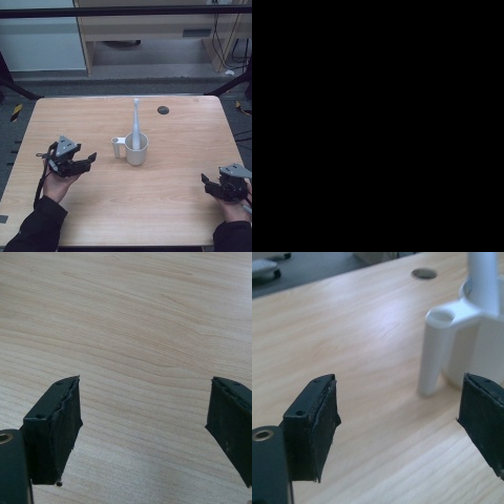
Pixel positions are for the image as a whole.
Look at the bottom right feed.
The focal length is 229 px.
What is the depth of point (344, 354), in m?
0.293
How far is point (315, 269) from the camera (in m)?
1.756
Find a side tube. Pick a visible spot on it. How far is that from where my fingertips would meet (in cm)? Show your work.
Where the fingertips would meet: pixel (394, 393), depth ~ 11.4 cm
Side tube: pixel (436, 351), depth ~ 18.7 cm
Ahead = object depth - fingertip depth = 18.7 - 11.4 = 7.3 cm
Right of the fingertips ~ 4.1 cm
Down from the fingertips ~ -3.0 cm
Straight-line distance = sqrt(ahead**2 + right**2 + down**2) = sqrt(7.3**2 + 4.1**2 + (-3.0)**2) = 8.9 cm
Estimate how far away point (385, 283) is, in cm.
41.5
